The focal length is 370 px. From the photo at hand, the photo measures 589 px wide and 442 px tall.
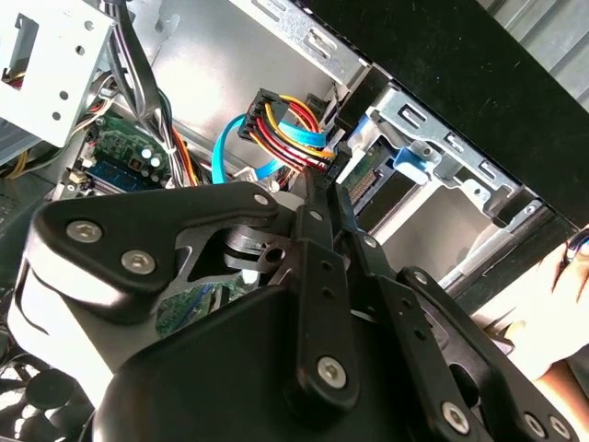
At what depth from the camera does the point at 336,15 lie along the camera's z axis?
123mm

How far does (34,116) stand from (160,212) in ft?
0.347

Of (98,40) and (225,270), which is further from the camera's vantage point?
(98,40)

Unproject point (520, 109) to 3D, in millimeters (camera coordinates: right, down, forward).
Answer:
(89, -43, 141)

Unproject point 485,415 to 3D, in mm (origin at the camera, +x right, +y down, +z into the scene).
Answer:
(46, 48, 87)

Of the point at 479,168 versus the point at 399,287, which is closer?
the point at 399,287

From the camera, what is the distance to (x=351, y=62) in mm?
135

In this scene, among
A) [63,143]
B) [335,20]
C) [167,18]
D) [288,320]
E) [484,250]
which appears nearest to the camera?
[288,320]

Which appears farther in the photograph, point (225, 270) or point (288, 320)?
point (225, 270)

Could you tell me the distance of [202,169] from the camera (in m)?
0.273

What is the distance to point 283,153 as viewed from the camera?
6.42 inches

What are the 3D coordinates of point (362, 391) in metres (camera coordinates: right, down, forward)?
(0.013, 0.034, 0.071)

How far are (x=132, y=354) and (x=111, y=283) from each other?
1.3 cm

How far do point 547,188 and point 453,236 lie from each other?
0.076 meters

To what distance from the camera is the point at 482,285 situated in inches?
7.45

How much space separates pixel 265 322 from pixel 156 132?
0.207 m

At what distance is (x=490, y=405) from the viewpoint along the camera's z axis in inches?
3.43

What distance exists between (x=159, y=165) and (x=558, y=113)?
278 mm

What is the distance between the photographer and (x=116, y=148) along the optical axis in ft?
1.012

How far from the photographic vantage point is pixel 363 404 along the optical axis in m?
0.069

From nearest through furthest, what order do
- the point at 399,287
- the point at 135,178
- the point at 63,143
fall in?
1. the point at 399,287
2. the point at 63,143
3. the point at 135,178

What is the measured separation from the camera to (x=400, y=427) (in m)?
0.068

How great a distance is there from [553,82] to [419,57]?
0.054 metres
